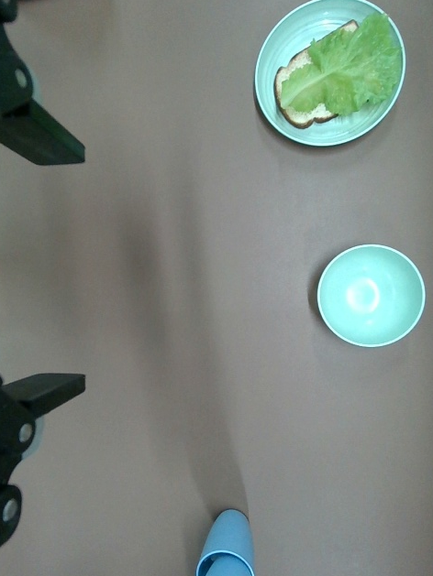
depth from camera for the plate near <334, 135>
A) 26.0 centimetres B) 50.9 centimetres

B)

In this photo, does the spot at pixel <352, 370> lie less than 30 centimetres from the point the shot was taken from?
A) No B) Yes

A)

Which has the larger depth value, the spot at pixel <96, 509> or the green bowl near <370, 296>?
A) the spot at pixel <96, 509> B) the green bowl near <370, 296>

A)

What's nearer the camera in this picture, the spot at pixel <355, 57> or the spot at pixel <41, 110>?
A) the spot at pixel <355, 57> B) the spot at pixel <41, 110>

B)

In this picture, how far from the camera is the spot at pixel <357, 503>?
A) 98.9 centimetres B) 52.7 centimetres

B)

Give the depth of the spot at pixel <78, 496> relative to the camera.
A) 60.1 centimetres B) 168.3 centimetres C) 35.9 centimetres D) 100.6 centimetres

A)

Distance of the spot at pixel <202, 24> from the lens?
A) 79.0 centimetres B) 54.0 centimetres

B)

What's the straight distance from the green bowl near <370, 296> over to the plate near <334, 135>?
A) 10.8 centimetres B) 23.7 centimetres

B)

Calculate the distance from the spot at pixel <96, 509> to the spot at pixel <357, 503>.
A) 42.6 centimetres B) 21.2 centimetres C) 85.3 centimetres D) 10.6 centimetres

A)

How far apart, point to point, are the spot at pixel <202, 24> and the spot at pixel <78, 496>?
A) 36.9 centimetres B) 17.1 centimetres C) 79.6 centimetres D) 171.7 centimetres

C)

